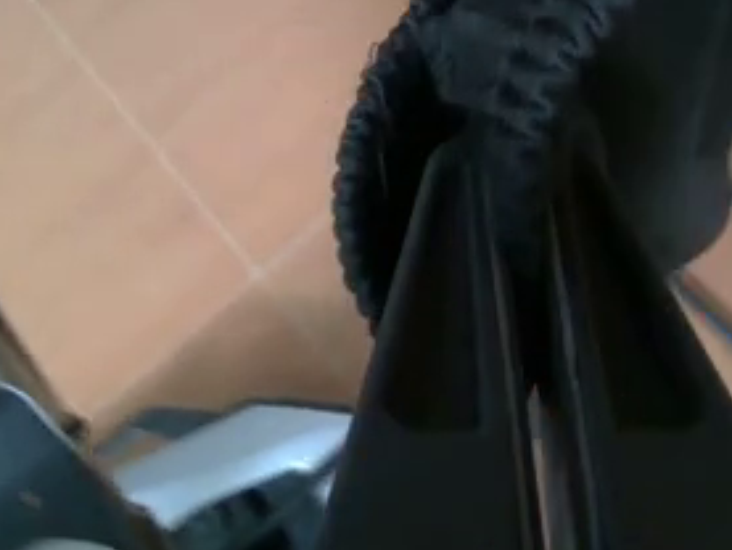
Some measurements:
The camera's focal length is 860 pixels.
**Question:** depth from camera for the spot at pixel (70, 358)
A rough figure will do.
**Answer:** About 135 centimetres.

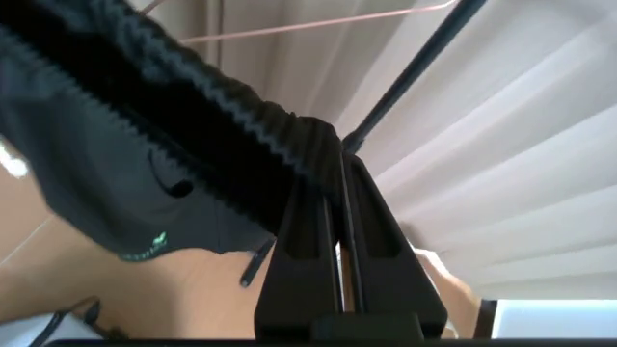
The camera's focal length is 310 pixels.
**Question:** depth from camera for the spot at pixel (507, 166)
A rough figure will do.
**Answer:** About 77 centimetres.

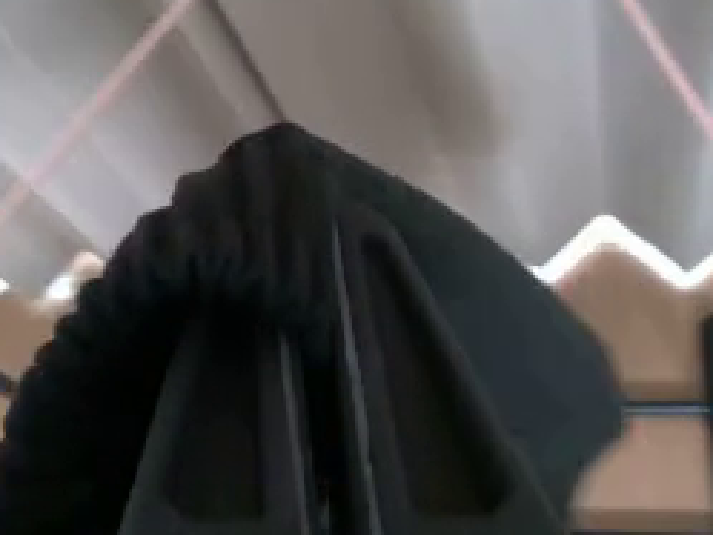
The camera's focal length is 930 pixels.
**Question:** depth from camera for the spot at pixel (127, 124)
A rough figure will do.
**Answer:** About 97 centimetres.

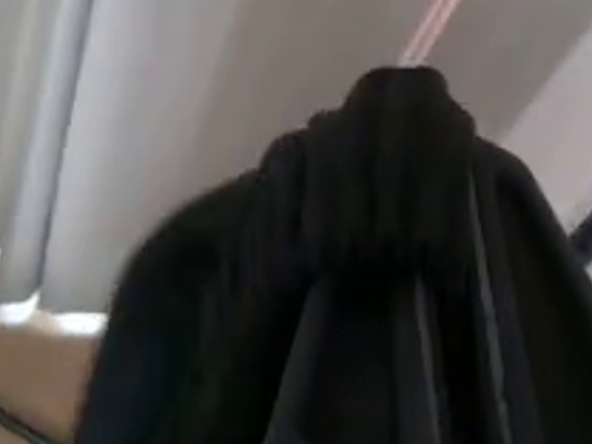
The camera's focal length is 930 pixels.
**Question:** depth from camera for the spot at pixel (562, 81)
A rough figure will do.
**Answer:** About 74 centimetres.

